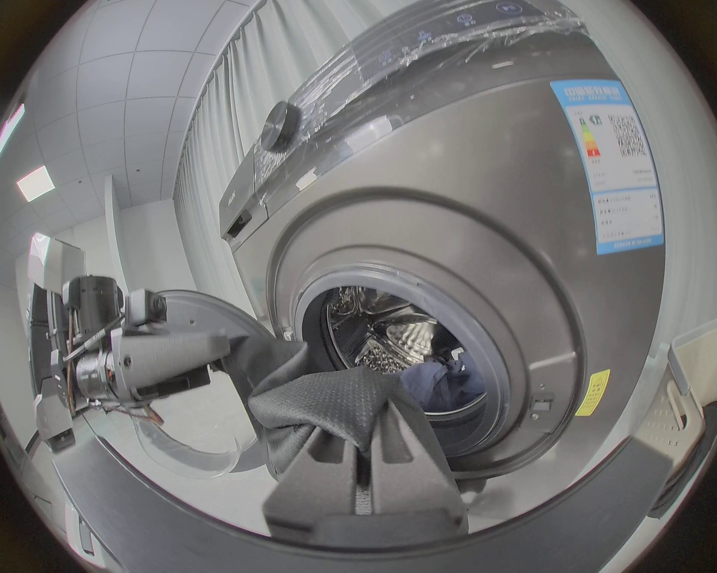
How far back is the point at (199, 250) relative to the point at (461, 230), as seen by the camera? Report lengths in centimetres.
205.6 centimetres

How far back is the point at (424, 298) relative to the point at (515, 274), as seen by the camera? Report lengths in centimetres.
4.7 centimetres

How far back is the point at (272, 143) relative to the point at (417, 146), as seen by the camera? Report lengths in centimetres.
5.0 centimetres

